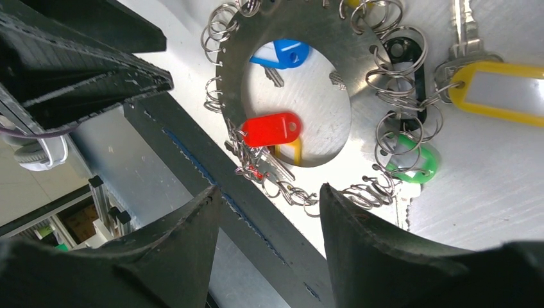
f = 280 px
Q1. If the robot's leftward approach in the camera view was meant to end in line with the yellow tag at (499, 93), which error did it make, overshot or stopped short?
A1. overshot

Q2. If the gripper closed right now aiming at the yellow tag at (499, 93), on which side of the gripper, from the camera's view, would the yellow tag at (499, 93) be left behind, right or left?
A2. right

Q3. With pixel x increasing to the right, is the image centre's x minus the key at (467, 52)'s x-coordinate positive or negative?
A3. negative

